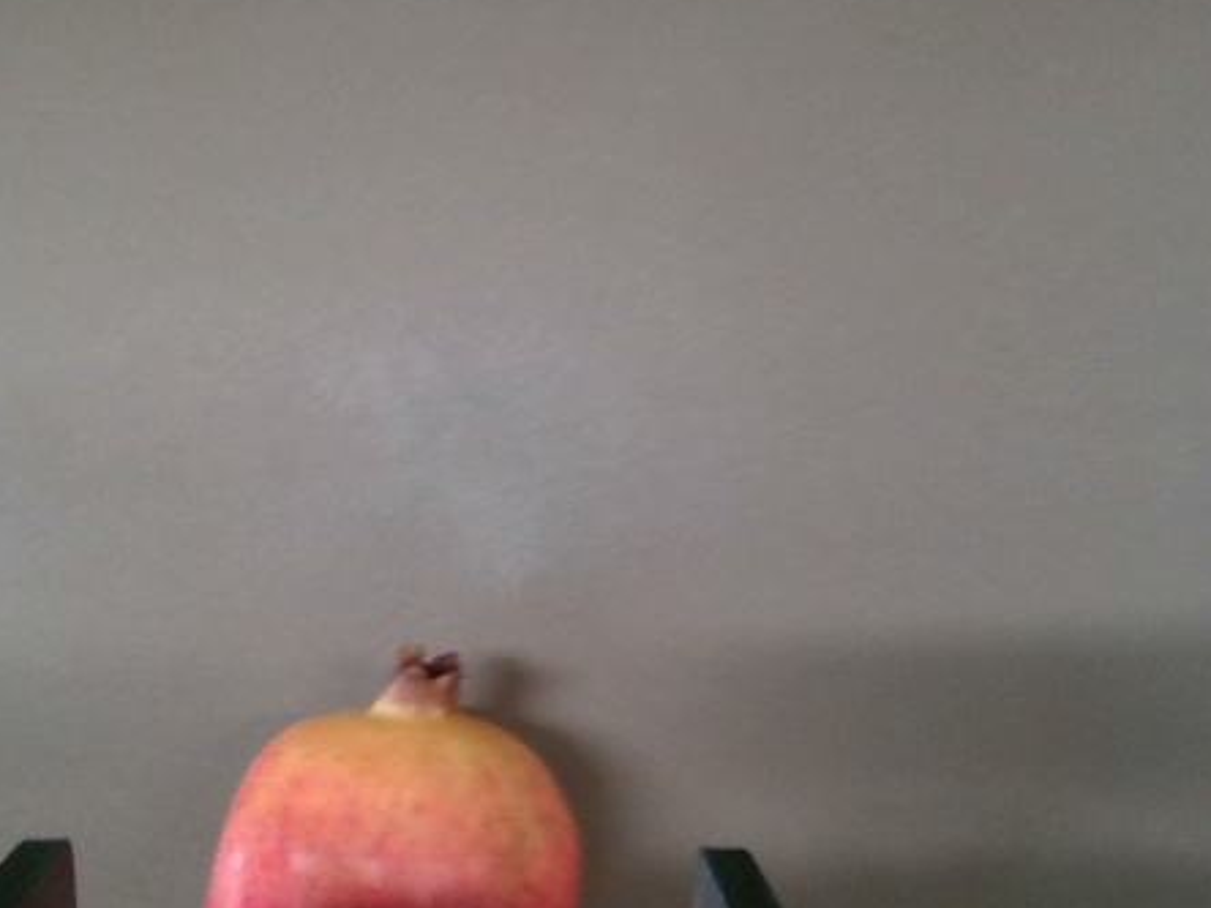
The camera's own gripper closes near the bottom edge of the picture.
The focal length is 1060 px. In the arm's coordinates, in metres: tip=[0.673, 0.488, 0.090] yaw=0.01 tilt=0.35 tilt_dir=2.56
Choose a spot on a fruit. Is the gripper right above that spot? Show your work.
Fruit: at (394, 901)
Spot straight below the gripper: (453, 825)
Gap right in the picture ≈ -0.009 m
Gap up in the picture ≈ -0.013 m
Picture right, in the arm's axes = (cos(yaw), sin(yaw)) = (cos(0.01), sin(0.01)) = (1.000, 0.010)
Picture up, in the arm's axes = (-sin(yaw), cos(yaw)) = (-0.010, 1.000)
Move = gap right × picture right + gap up × picture up = -0.009 × (1.000, 0.010) + (-0.013) × (-0.010, 1.000) = (-0.009, -0.013) m
New position = tip + move = (0.673, 0.488) + (-0.009, -0.013) = (0.664, 0.475) m
Distance to move = √((-0.009)² + (-0.013)²) = 0.016 m
Lined up (within 0.02 m)? 0.016 < 0.02, so yes
